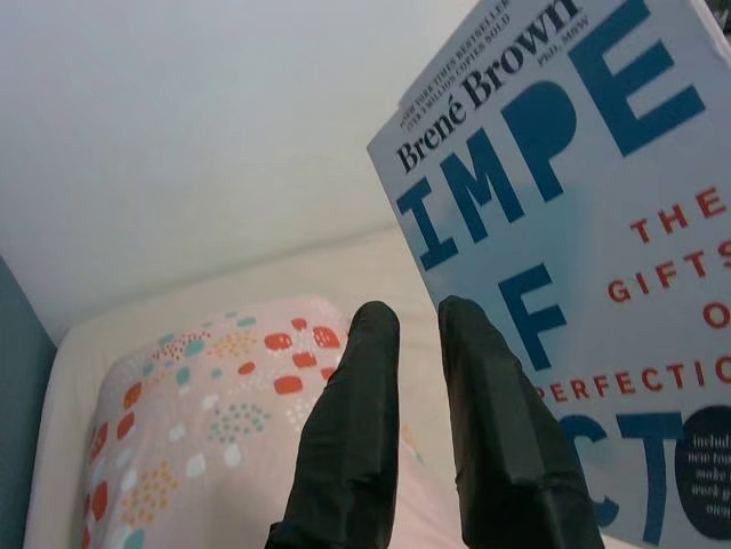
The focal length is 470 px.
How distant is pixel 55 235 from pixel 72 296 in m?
0.119

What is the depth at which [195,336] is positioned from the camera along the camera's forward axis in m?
0.574

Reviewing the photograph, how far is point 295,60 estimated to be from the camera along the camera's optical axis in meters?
0.847

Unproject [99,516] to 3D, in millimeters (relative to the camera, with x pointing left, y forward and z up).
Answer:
(243, 421, -218)

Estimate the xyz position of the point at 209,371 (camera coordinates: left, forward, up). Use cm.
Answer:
(17.5, 51.1, -10.5)

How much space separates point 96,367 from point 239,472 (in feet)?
1.558

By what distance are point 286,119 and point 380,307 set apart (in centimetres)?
85.3

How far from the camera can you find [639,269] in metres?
0.134

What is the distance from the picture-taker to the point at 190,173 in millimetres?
848

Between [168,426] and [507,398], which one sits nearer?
[507,398]

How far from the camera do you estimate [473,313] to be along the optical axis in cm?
9.1

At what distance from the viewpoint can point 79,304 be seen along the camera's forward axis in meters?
0.862

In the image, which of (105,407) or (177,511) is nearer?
(177,511)

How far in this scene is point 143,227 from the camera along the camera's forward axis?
853mm

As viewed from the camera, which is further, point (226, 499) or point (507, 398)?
point (226, 499)

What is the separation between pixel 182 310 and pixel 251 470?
0.529 meters

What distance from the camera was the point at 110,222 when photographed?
82.9 cm

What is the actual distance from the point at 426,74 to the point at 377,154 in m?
0.052

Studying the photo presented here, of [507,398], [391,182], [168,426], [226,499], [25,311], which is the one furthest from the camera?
[25,311]

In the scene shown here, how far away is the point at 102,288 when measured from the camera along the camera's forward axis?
867mm

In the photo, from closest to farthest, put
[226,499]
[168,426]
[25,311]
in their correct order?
[226,499]
[168,426]
[25,311]

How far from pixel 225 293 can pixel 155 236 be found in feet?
0.542

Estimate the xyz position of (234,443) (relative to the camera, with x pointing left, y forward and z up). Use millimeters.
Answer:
(123, 427, -154)
